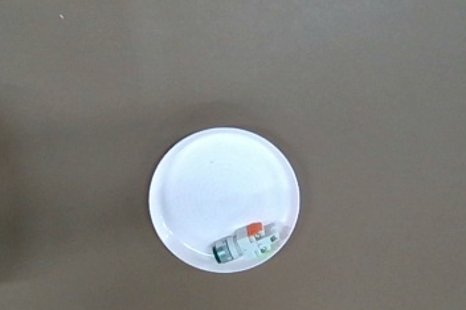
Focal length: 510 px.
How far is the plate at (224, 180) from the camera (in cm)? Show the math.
Real size: about 18.4 cm
Opposite edges: (150, 200), (299, 200)
Size in the image = 299 - 150 = 149 px
Distance = focal length * real size / size in the image = 510 * 18.4 / 149 = 63.0 cm
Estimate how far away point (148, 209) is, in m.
0.625
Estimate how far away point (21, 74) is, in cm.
61.4
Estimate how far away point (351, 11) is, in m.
0.602
